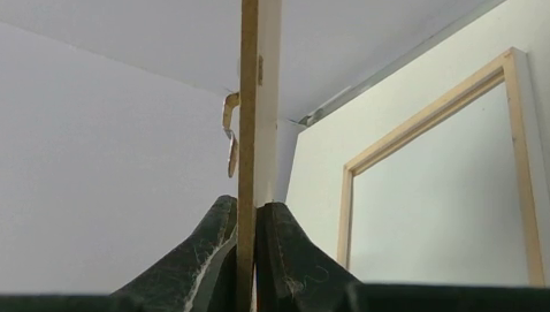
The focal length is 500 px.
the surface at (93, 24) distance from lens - 89 cm.
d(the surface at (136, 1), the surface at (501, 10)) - 54 cm.
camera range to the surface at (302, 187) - 99 cm.
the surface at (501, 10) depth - 60 cm.
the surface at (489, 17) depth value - 62 cm.
